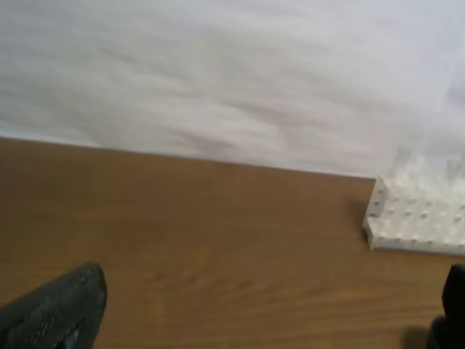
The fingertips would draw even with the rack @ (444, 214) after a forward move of 0.294 meters.
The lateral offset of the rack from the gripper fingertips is 0.207 meters to the right.
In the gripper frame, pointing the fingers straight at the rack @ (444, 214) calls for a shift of 0.207 meters to the right and 0.183 meters down.
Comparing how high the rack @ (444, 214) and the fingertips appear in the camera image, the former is higher.
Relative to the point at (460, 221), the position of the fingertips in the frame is lower.
